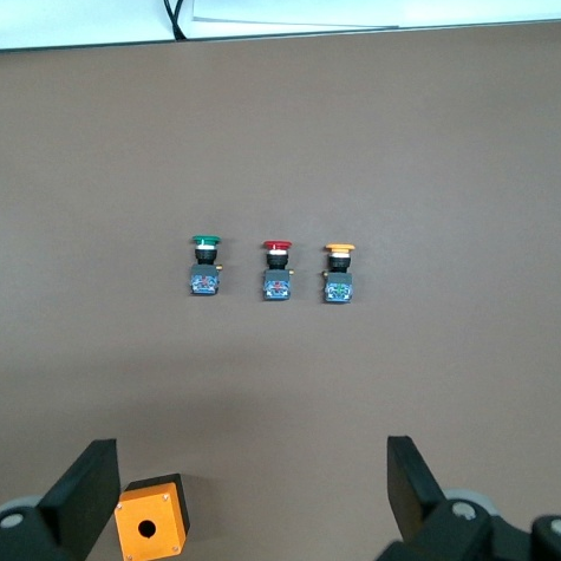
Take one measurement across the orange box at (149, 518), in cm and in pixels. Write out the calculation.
Physical size ~ 8.5 cm
Opposite edges: (117, 525), (186, 512)
Size in pixels = sqrt((186 - 117)**2 + (525 - 512)**2) = 70 px
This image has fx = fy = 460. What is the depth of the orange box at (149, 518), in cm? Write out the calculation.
Depth = focal length * physical size / size in pixels = 460 * 8.5 / 70 = 55.9 cm
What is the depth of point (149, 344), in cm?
63.1
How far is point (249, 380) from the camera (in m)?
0.632
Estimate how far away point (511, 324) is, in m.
0.637
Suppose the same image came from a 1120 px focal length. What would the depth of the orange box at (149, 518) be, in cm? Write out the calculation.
Depth = focal length * physical size / size in pixels = 1120 * 8.5 / 70 = 136.0 cm
